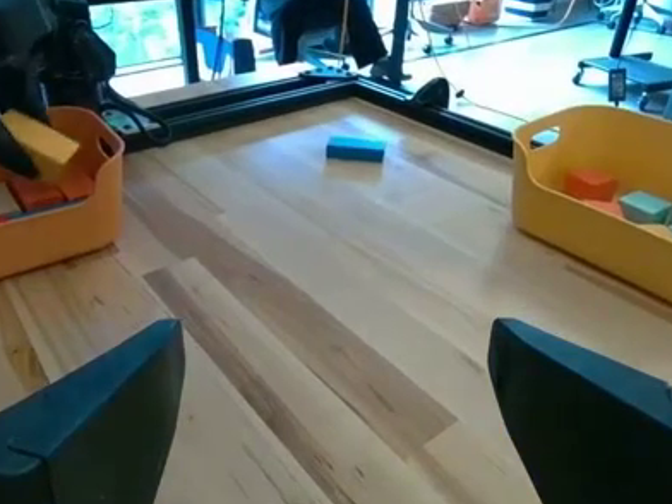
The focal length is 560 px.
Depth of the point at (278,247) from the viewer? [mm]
451 millimeters
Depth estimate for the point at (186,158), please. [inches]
23.2 inches
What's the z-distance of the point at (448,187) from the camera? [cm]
55.4 centimeters
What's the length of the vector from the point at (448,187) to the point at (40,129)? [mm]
368 millimeters
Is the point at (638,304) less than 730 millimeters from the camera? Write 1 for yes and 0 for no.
1
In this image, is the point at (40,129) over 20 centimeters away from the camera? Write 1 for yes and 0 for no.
1
